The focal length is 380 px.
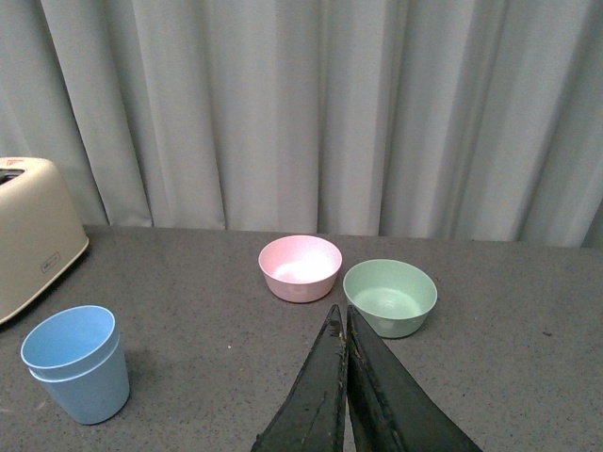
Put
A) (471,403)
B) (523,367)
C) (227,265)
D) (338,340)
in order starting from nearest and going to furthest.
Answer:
(338,340) → (471,403) → (523,367) → (227,265)

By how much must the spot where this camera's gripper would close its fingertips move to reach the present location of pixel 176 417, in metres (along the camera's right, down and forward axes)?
(-0.135, 0.167, 0.276)

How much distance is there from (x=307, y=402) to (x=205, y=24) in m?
0.587

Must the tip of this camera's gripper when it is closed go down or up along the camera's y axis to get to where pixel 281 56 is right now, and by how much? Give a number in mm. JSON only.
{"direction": "up", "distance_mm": 268}

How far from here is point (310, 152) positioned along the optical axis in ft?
2.009

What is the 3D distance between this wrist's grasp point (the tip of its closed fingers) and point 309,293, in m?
0.408

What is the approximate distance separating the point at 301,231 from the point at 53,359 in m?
0.432

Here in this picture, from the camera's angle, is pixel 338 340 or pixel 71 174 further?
pixel 71 174

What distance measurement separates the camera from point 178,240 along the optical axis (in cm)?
66.7

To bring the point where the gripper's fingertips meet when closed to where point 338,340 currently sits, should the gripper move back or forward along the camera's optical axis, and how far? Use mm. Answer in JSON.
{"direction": "back", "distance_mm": 17}

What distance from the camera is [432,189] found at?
63.8 cm

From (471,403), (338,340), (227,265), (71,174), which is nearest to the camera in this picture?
(338,340)

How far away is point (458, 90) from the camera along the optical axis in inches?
21.72

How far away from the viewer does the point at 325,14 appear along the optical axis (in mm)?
535

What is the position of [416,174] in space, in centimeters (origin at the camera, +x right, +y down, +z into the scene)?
(19.8, -9.7, 64.8)

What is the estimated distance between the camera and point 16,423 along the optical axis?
0.375 metres

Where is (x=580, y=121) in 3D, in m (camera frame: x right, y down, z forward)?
(0.442, -0.172, 0.588)

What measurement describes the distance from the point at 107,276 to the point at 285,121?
1.205ft

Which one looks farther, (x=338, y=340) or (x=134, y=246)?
(x=134, y=246)

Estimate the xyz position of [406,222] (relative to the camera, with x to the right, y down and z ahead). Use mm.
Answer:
(194, -14, 696)

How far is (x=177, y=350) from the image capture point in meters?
0.451

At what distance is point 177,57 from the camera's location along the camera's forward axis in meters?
0.526

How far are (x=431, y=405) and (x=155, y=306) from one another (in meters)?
0.513

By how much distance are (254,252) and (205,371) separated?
24.4 cm

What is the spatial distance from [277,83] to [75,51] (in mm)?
286

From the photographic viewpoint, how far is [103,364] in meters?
0.332

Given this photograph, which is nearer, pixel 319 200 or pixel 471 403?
pixel 471 403
